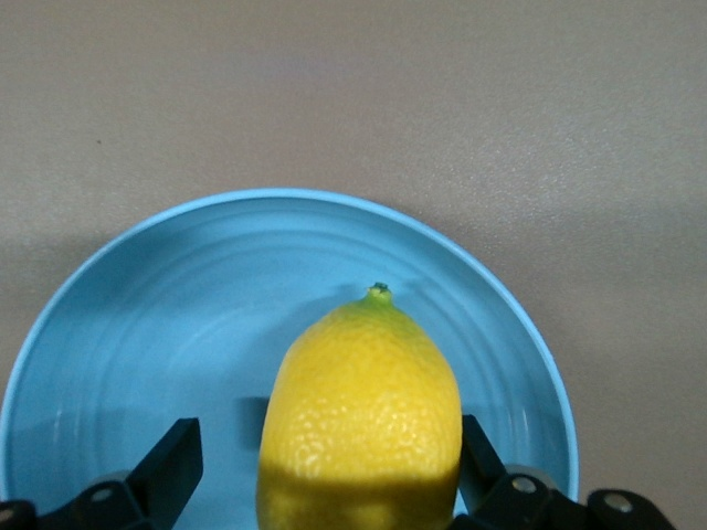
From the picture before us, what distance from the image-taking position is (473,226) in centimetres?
16.2

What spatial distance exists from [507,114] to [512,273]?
60 millimetres

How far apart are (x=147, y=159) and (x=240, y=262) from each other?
5.7cm

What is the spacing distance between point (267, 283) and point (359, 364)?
57 mm

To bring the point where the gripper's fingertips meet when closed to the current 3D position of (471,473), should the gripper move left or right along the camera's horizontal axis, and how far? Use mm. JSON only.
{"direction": "right", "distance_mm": 44}

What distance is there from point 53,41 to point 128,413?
14.4 centimetres

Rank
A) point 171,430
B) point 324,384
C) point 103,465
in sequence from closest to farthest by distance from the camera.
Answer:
point 324,384
point 171,430
point 103,465

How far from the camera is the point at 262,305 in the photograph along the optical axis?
158 mm

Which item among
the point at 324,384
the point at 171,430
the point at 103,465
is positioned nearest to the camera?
the point at 324,384

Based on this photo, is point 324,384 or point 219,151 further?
point 219,151

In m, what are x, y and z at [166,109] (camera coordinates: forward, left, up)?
(0.162, 0.072, 0.060)

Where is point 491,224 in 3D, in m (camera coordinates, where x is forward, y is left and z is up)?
(0.162, -0.051, 0.016)

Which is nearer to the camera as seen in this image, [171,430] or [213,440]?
[171,430]

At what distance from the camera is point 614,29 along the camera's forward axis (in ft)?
0.51

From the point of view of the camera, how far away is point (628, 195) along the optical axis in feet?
0.52

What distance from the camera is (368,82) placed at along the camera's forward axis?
0.16 metres

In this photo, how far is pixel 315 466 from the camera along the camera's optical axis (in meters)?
0.10

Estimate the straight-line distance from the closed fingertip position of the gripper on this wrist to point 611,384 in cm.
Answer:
11.1

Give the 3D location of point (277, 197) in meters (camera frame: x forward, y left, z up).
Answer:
(0.136, 0.025, 0.022)

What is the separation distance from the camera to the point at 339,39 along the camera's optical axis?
158 mm

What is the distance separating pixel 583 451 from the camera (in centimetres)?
16.8

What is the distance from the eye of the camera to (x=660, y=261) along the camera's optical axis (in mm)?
161

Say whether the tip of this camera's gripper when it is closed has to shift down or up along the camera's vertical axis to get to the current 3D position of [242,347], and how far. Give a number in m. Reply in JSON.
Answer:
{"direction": "up", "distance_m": 0.030}

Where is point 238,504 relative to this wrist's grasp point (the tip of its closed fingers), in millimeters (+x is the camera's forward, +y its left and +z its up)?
(-1, 34, -31)

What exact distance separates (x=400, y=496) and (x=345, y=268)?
0.07 m

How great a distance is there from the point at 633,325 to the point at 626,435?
0.145 ft

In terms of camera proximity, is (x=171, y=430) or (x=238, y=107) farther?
(x=238, y=107)
